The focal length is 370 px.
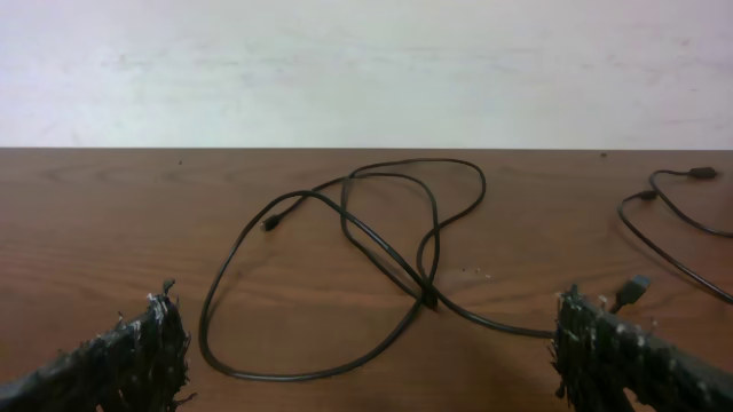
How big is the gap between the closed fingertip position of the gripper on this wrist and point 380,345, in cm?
20.5

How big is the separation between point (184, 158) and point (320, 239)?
1.107ft

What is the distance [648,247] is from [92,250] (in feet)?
1.93

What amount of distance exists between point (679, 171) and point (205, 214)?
62.7 cm

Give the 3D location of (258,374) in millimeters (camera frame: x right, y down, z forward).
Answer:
(-77, 125, 271)

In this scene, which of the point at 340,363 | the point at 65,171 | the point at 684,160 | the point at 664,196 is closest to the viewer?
the point at 340,363

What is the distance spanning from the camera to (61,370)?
0.06m

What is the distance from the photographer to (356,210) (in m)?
0.45

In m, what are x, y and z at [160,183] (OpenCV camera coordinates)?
(-0.293, -0.030, 0.536)

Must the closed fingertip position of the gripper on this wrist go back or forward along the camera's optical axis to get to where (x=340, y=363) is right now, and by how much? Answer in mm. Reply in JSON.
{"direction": "forward", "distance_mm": 181}

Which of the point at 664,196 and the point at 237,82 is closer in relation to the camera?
the point at 664,196

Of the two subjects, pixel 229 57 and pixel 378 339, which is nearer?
pixel 378 339

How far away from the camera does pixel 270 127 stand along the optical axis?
60.8 cm

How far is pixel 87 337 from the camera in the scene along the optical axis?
1.012ft

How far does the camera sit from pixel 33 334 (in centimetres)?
31.2

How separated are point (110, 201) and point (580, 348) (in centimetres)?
57.2

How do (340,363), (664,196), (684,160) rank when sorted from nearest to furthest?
(340,363) → (664,196) → (684,160)

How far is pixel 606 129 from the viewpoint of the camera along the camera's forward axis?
1.931 feet

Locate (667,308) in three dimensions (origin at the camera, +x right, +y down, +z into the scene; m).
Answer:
(0.248, 0.085, 0.300)

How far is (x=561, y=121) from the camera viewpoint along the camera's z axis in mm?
585

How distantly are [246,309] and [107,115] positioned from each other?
495 mm

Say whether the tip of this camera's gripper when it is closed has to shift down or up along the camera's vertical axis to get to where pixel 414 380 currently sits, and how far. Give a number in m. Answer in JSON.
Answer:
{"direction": "down", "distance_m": 0.089}

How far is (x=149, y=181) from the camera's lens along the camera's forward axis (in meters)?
0.55

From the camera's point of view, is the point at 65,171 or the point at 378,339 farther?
the point at 65,171

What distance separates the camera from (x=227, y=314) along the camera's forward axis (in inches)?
12.68

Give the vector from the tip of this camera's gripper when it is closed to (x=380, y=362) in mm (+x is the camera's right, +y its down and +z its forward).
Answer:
(13, 82, 180)

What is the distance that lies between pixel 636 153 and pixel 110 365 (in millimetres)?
664
